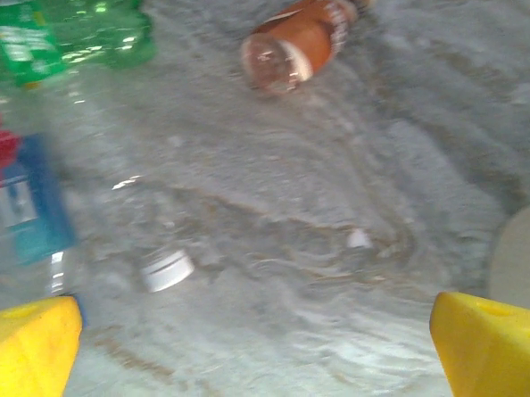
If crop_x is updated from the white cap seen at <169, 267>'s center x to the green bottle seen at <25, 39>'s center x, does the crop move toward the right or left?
Left.
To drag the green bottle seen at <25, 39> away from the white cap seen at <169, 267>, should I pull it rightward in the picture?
No.
